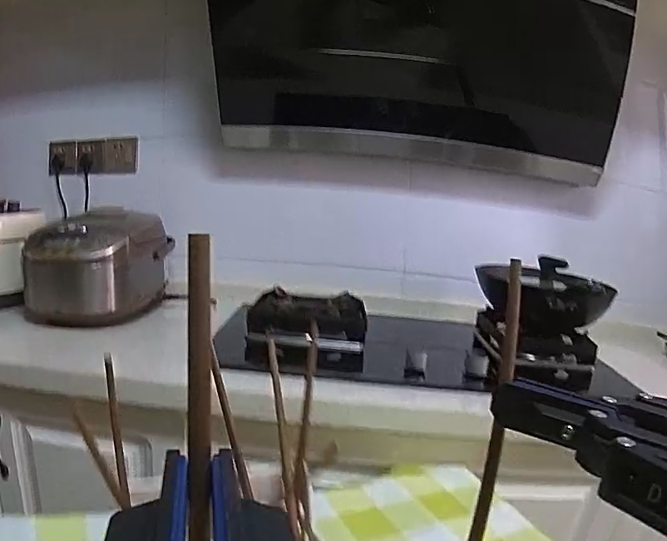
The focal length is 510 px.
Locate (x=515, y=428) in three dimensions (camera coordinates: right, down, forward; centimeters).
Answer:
(7.8, 6.1, 19.6)

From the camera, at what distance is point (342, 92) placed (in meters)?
1.04

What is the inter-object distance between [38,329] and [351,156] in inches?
31.35

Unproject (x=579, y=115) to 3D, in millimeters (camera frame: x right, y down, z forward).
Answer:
(571, -355, 1034)

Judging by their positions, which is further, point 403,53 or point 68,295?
point 403,53

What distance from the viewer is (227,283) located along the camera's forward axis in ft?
4.08

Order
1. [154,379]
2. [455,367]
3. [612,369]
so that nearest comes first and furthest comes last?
[154,379] < [455,367] < [612,369]

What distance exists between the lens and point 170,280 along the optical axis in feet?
4.08

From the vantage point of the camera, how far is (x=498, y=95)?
40.47 inches

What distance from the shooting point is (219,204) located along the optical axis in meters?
1.23

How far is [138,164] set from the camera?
1213mm

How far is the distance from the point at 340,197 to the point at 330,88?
280 mm

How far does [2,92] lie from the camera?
3.867 feet

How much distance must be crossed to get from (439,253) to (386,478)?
0.70 meters

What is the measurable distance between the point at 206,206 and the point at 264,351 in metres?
0.53

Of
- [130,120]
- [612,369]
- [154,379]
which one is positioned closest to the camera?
[154,379]

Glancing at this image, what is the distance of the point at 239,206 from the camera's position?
122.9 centimetres

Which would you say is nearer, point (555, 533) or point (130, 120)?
point (555, 533)

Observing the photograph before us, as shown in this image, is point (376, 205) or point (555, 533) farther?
point (376, 205)

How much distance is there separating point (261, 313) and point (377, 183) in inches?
19.57

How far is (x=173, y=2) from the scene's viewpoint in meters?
1.15

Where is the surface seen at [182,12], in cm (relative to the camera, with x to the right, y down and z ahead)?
(-34.0, -67.1, 116.0)
